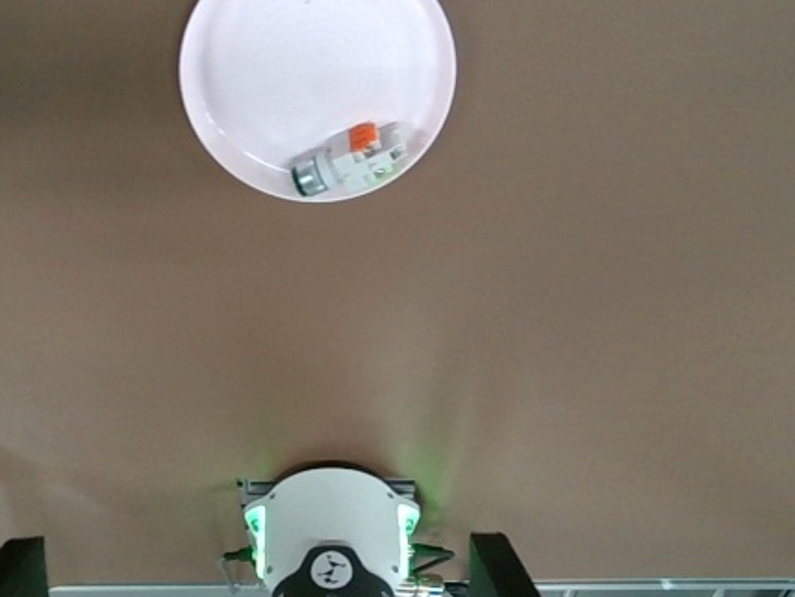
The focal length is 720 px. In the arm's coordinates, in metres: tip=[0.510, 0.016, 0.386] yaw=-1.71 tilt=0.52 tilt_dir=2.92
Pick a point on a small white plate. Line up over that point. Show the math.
Small white plate: at (315, 38)
Spot straight below the gripper: (307, 30)
Error right in the image ~ 0.006 m
Error up in the image ~ -0.005 m
Image right, in the arm's axes = (cos(yaw), sin(yaw)) = (cos(-1.71), sin(-1.71)) = (-0.139, -0.990)
Image up, in the arm's axes = (-sin(yaw), cos(yaw)) = (0.990, -0.139)
Move = error right * image right + error up * image up = 0.006 * (-0.139, -0.990) + (-0.005) * (0.990, -0.139) = (-0.006, -0.005) m
Target = tip + move = (0.510, 0.016) + (-0.006, -0.005) = (0.504, 0.011) m
Length of the move = sqrt((-0.006)**2 + (-0.005)**2) = 0.008 m
Already lined up (within 0.02 m)? 0.008 < 0.02, so yes
